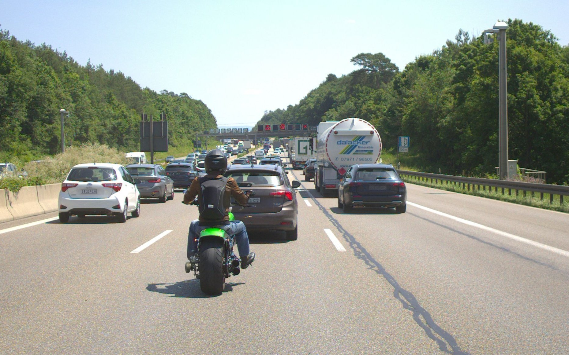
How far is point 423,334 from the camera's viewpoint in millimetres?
9281

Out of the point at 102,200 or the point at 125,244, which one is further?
the point at 102,200

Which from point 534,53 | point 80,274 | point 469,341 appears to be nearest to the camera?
point 469,341

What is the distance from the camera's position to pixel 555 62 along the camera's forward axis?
77324 millimetres

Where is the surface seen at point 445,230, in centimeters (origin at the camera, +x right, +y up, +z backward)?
(360, -118, -2351)

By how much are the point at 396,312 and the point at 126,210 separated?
1574cm

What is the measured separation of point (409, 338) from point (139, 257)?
8386mm

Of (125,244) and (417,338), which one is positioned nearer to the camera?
(417,338)

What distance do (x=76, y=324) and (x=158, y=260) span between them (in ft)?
21.2

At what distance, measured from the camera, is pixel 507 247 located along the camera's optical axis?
18.8 metres

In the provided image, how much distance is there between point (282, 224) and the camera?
19318mm

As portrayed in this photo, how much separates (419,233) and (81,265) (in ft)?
29.7

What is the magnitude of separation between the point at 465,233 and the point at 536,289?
31.8 feet

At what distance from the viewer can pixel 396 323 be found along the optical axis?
990 cm

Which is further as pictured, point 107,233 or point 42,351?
point 107,233

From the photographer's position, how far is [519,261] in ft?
53.3

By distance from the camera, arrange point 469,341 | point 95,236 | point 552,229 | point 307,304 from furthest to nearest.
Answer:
point 552,229
point 95,236
point 307,304
point 469,341

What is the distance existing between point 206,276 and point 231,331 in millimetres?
1997

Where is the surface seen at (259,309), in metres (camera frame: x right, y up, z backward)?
(-0.26, -1.37, -10.87)

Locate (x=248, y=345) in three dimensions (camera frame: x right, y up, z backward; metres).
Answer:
(-0.29, -1.37, -8.60)

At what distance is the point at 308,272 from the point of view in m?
14.7

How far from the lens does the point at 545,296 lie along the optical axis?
1194 centimetres

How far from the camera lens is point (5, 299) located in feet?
37.8
